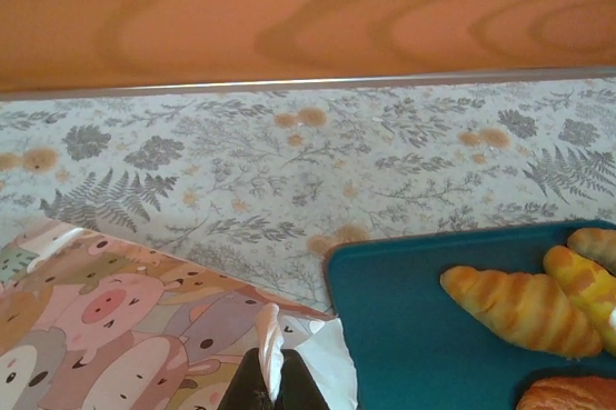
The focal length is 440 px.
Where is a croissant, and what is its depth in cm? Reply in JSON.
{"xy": [525, 307], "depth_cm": 40.1}
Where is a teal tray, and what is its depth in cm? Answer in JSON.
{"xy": [441, 382], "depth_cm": 39.9}
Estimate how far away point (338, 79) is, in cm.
66.9
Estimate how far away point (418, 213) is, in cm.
51.9
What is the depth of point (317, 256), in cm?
47.5
